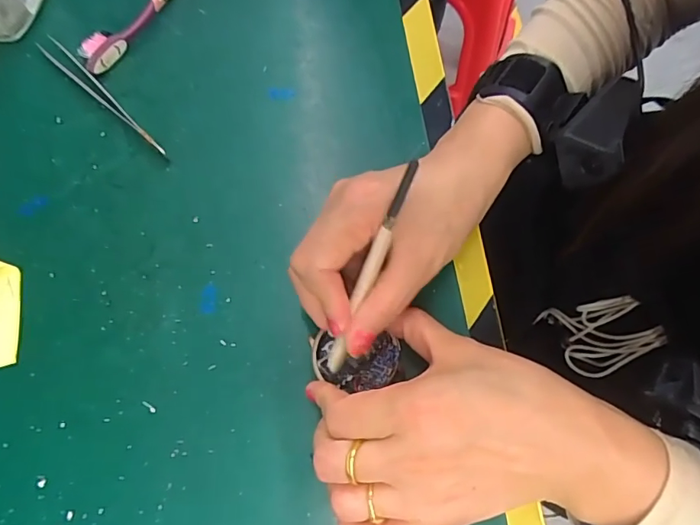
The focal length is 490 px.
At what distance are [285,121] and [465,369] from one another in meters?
0.20

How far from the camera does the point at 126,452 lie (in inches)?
9.63

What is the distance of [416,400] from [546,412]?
55mm

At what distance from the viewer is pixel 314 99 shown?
0.32 m

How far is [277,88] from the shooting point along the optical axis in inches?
12.50

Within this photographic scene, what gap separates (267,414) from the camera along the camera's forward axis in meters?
0.25

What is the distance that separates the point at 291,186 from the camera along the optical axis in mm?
295

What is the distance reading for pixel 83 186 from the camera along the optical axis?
29.8 cm

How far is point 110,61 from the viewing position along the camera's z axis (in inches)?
12.83

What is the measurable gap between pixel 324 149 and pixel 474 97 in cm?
9.4

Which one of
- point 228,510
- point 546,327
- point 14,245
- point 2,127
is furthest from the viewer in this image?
point 546,327

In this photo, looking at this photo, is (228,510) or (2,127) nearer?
(228,510)

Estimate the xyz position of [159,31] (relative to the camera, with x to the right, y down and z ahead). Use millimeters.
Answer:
(-129, -157, 338)

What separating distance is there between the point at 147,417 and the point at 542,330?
11.99 inches

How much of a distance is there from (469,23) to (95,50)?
0.80 meters

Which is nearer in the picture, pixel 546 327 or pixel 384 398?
pixel 384 398

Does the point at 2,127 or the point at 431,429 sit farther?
the point at 2,127

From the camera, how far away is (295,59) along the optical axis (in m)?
0.33

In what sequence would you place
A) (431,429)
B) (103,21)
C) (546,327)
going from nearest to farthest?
(431,429)
(103,21)
(546,327)

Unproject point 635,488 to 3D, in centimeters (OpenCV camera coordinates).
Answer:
(11.9, 9.4, 19.7)

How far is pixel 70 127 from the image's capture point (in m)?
0.31

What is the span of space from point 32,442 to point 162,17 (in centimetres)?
27.6

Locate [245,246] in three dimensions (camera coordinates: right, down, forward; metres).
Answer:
(-0.060, -0.009, 0.283)
